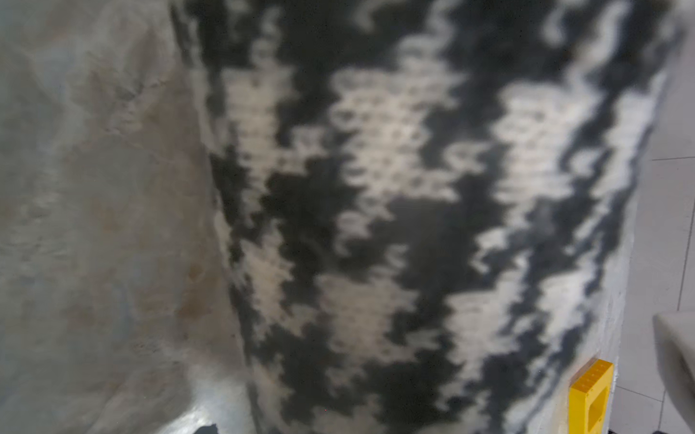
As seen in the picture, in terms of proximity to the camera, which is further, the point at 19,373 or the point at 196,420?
the point at 196,420

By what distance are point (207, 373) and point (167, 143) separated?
0.220 ft

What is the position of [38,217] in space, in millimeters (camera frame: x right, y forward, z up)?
(-74, 74, 0)

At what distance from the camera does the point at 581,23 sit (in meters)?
0.047

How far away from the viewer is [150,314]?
0.088m

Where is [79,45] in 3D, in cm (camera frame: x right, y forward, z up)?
(-6.5, 7.9, 3.9)

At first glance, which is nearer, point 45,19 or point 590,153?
point 590,153

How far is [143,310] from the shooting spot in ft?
0.286

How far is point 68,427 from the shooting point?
0.252ft

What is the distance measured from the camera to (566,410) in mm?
334

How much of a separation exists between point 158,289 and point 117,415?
0.035 meters

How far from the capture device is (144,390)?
8.7 cm

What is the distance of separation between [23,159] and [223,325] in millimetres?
64

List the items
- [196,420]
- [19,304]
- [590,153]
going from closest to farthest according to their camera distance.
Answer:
[590,153]
[19,304]
[196,420]

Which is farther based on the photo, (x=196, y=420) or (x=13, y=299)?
(x=196, y=420)

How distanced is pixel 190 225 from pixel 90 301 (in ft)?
0.102

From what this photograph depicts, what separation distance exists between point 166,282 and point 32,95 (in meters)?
0.051

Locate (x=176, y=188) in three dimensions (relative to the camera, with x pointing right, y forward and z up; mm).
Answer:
(-50, 92, 7)

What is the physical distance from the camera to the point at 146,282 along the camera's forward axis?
0.088 meters

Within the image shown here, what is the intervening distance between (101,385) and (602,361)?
49.7 cm

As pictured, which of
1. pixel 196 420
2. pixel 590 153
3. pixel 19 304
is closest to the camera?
pixel 590 153

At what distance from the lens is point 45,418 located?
0.074 m

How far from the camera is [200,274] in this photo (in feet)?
0.317
